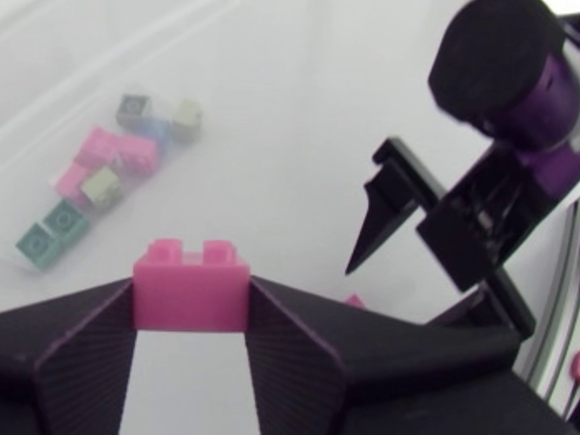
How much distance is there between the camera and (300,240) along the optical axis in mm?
342

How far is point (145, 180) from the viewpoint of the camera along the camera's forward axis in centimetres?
34.1

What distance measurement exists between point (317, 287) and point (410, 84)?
0.990ft

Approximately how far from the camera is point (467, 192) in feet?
0.58

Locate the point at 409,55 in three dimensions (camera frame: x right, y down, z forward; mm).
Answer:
(182, -221, 491)

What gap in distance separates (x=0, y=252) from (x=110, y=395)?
228 millimetres

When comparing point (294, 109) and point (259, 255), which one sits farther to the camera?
point (294, 109)

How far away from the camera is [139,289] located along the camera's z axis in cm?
9.3

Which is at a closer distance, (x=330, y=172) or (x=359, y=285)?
(x=359, y=285)

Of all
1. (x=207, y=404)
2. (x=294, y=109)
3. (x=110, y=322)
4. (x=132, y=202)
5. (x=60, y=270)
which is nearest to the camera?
(x=110, y=322)

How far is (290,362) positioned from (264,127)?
0.35 m

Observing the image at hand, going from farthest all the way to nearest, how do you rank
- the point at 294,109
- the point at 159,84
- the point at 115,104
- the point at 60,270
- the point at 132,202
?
1. the point at 294,109
2. the point at 132,202
3. the point at 60,270
4. the point at 159,84
5. the point at 115,104

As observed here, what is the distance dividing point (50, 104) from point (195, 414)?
24.4cm

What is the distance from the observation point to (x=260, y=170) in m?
0.37

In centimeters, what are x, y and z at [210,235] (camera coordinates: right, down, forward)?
(-7.0, 1.7, 33.0)

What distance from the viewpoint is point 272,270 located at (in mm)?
325

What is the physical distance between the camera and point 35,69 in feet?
0.93

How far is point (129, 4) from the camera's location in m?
0.31

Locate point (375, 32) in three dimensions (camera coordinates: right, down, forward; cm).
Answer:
(14.1, -26.5, 50.6)

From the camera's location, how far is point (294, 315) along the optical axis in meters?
0.07

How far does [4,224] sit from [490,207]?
0.28 metres

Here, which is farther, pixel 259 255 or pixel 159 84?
pixel 259 255

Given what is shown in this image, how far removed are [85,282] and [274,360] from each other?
27.7cm
